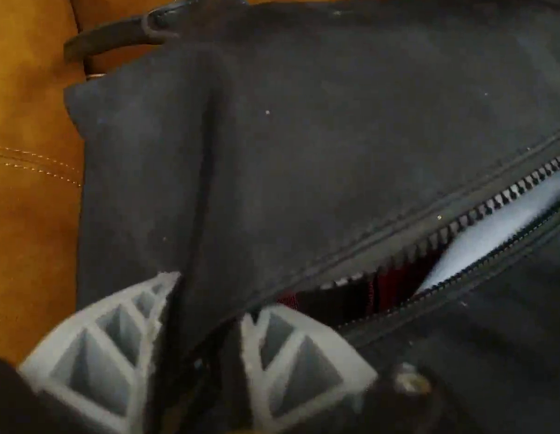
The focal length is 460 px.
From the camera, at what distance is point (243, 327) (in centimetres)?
9.5

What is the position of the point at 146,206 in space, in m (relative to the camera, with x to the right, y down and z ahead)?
(-0.037, -0.002, 0.127)

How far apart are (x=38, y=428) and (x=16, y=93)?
0.911 ft

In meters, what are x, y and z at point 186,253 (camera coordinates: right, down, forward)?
(-0.024, 0.010, 0.119)

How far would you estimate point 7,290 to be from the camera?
0.216 meters

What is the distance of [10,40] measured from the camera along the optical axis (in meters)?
0.287

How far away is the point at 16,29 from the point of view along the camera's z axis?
0.968ft

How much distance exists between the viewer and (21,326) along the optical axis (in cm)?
21.5

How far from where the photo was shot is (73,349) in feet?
0.277

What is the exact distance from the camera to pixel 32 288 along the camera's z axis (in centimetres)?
22.8

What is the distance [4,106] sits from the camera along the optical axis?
26.1 cm

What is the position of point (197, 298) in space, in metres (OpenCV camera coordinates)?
(-0.019, 0.020, 0.108)

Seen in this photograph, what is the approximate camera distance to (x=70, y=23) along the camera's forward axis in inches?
15.17
